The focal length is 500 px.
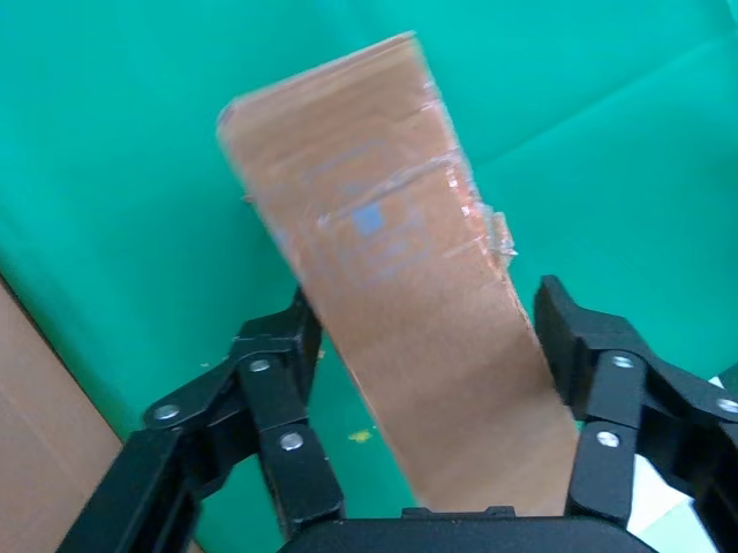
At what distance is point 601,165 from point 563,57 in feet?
0.28

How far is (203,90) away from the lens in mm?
324

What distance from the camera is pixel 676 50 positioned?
0.37m

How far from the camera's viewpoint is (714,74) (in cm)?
38.1

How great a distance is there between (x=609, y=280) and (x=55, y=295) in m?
0.41

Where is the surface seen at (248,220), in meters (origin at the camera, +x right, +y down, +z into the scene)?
(-0.081, -0.038, 0.345)

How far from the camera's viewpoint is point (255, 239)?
349mm

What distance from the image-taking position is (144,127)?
0.32 metres

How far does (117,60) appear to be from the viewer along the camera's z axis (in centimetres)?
31.3

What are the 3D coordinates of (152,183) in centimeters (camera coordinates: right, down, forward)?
(-13.9, -6.0, 33.0)

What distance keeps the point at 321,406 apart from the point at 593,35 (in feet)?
1.12

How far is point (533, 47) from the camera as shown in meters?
0.35

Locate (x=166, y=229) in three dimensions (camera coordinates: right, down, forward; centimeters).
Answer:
(-13.3, -3.1, 33.8)

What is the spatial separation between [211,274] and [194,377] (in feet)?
0.25

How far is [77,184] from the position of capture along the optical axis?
1.061 feet

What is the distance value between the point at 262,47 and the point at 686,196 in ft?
1.14

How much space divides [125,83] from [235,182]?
0.09 meters

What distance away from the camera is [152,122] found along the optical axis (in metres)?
0.32
